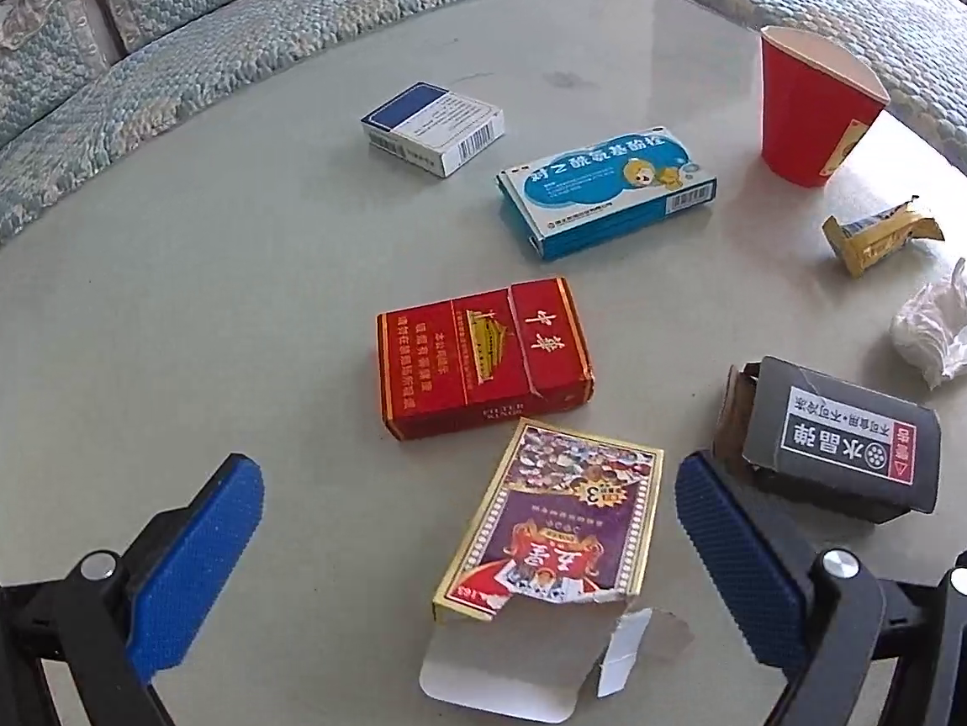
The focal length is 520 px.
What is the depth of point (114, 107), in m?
0.711
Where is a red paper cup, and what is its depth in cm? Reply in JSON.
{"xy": [821, 99], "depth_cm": 22.5}
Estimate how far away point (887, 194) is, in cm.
26.3
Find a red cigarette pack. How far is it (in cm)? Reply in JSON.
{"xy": [504, 353], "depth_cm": 21.7}
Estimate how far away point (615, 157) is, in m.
0.281
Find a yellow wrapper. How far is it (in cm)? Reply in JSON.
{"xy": [878, 235], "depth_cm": 21.5}
